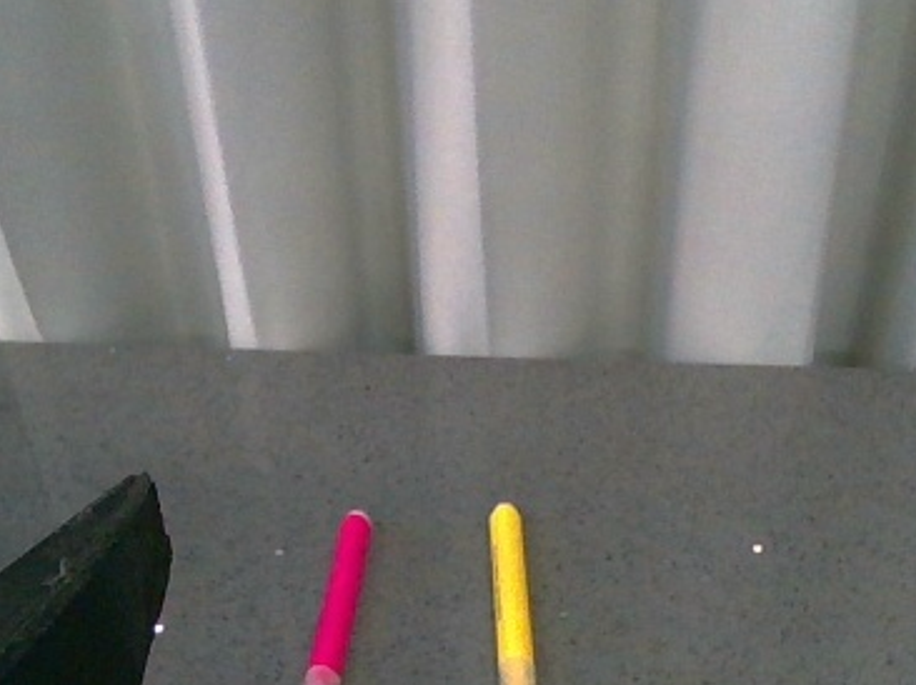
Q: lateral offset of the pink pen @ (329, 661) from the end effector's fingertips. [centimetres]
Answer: 7.2 centimetres to the left
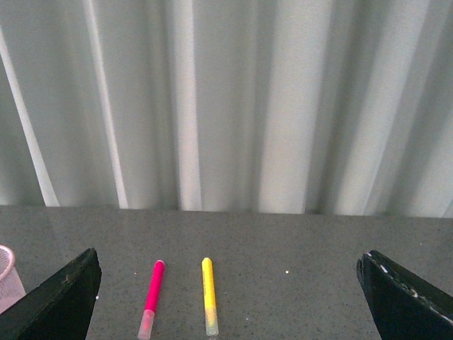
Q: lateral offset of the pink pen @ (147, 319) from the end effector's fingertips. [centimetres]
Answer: 7.5 centimetres to the left
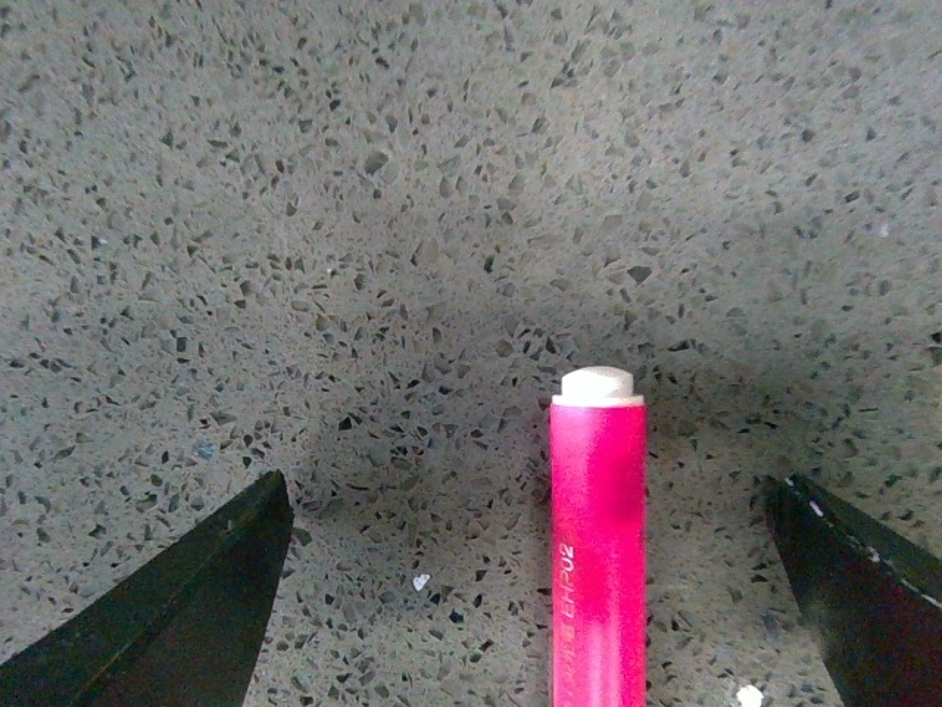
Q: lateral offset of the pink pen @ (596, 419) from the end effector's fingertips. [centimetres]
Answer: 1.1 centimetres to the right
